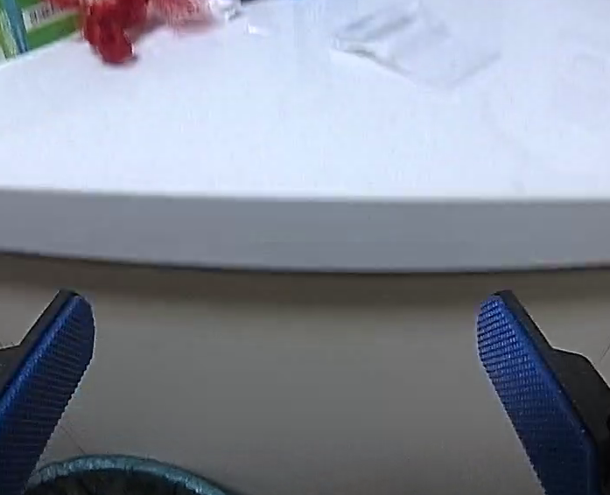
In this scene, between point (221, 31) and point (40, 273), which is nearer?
point (40, 273)

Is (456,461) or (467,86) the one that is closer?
(467,86)

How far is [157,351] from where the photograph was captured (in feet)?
0.95

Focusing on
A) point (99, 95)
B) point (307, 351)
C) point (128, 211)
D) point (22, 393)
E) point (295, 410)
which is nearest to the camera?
point (22, 393)

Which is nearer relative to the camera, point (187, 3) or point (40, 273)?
point (40, 273)

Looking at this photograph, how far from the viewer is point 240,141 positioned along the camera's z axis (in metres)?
0.21

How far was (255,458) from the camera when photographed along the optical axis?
39.2cm

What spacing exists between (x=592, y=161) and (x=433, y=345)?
0.12m

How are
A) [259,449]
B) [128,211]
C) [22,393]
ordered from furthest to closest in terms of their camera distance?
1. [259,449]
2. [128,211]
3. [22,393]

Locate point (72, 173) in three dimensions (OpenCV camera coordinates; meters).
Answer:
(-0.093, -0.027, 0.201)

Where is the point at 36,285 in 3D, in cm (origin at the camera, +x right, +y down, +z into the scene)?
(-14.2, 2.5, 26.2)

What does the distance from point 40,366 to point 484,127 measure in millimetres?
194

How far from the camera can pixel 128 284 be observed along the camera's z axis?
0.25 meters

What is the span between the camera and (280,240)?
0.20 metres

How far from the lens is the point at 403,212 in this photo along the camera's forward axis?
0.19m

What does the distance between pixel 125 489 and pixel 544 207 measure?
0.43 metres

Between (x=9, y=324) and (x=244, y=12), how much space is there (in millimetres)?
246

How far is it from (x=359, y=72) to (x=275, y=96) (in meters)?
0.05

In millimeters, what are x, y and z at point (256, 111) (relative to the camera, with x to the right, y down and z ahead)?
(-21, -59, 229)

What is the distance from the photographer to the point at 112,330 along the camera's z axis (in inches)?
11.09

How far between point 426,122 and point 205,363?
0.18 m

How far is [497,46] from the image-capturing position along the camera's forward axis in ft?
0.90

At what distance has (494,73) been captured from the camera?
0.25 meters
